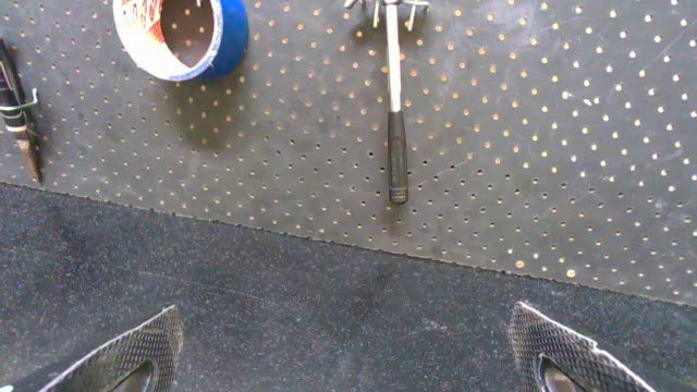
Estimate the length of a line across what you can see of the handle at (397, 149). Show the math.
Actual size ~ 8.4 cm
Edge pixels: (396, 112), (399, 203)
Size in pixels = sqrt((399 - 396)**2 + (203 - 112)**2) = 91 px
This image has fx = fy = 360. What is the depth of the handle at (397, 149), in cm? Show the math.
Distance from the camera = focal length * actual size / size in pixels = 360 * 8.4 / 91 = 33.2 cm
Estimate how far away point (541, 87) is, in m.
0.282
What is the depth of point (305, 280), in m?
0.327
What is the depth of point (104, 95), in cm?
36.2
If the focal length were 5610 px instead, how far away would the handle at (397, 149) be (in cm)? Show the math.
Distance from the camera = focal length * actual size / size in pixels = 5610 * 8.4 / 91 = 517.8 cm
